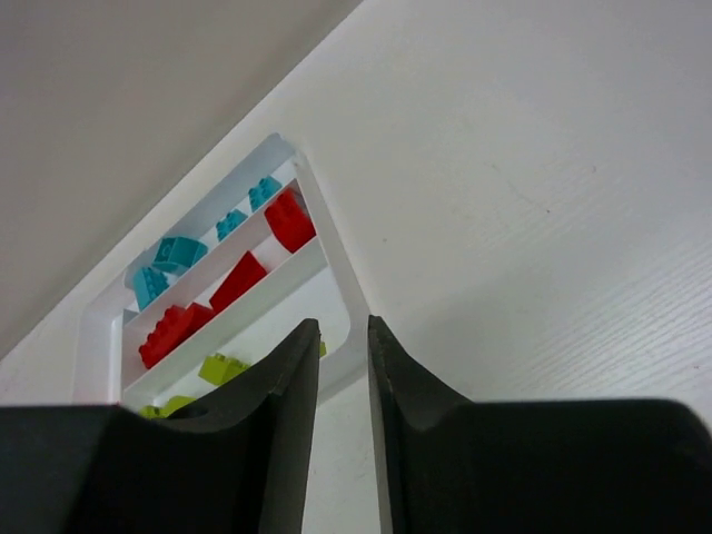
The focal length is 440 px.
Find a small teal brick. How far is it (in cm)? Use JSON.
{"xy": [236, 217], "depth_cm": 45.1}
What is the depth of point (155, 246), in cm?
50.7
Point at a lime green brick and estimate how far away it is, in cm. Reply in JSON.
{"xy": [218, 369], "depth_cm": 35.8}
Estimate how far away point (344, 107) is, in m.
0.46
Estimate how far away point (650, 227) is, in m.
0.24
